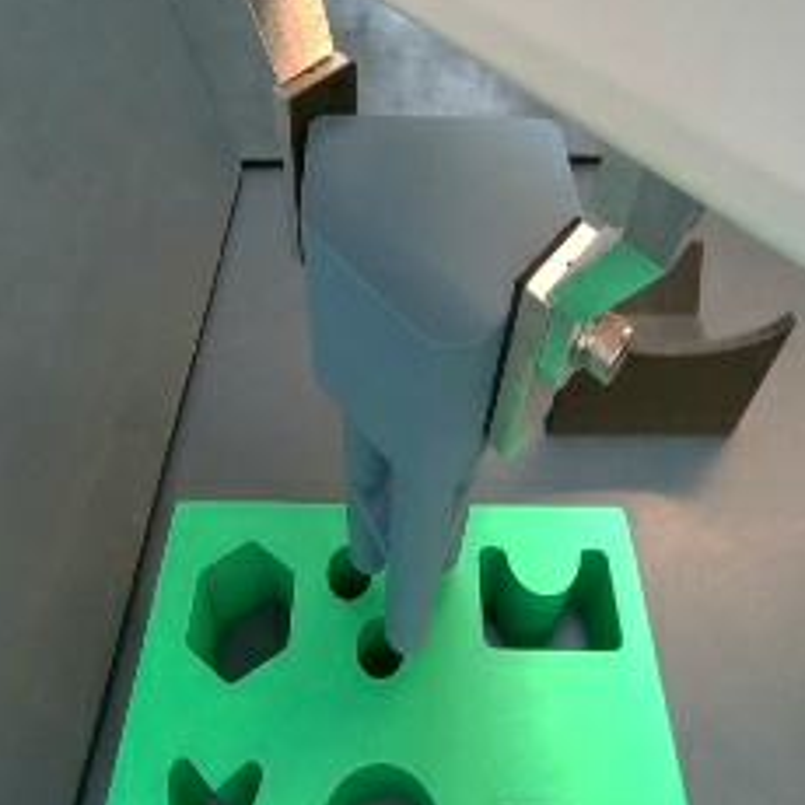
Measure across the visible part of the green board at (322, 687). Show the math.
Physical span ≈ 23.1 cm
Edge pixels: (134, 687), (659, 687)
Apparent span = 659 − 134 = 525 px
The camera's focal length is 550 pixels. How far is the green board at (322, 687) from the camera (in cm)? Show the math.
Depth = focal length × physical span ÷ apparent span = 550 × 23.1 ÷ 525 = 24.2 cm
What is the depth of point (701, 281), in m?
0.416
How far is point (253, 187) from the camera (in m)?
0.511
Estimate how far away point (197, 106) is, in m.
0.494
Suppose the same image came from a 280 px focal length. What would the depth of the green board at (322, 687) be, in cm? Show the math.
Depth = focal length × physical span ÷ apparent span = 280 × 23.1 ÷ 525 = 12.3 cm
